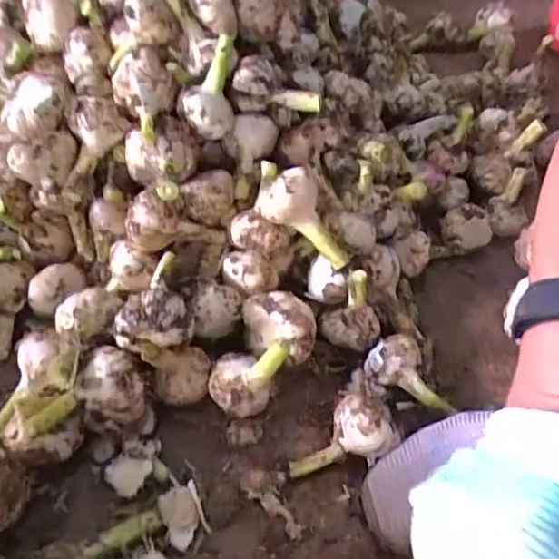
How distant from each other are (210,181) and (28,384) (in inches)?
8.50

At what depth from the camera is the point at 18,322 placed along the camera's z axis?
0.490m

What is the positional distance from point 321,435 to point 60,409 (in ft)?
0.659

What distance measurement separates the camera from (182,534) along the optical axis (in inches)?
15.17

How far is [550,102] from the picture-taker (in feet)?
2.945

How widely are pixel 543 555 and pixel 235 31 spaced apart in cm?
49.2

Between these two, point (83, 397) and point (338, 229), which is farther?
point (338, 229)

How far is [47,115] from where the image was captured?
46.2cm

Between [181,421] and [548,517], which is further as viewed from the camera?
[181,421]

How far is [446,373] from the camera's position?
0.515 m

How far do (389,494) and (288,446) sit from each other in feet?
0.296

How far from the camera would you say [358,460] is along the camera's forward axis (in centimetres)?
43.5

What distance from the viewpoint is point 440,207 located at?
2.148 feet

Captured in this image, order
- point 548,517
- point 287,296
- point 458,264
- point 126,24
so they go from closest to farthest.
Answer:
point 548,517 → point 287,296 → point 126,24 → point 458,264

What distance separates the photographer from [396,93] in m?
0.674

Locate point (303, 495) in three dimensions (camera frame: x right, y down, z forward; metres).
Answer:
(0.018, 0.162, 0.425)

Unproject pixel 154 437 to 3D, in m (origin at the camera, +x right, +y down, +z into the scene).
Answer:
(-0.095, 0.121, 0.434)

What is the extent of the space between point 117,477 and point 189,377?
8.8 cm

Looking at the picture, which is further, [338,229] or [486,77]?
[486,77]

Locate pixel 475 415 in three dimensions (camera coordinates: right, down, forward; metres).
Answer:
(0.150, 0.103, 0.432)

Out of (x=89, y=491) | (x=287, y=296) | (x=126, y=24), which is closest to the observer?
(x=89, y=491)

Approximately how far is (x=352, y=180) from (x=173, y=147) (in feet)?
0.618

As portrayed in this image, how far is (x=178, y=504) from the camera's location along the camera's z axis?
1.292 feet
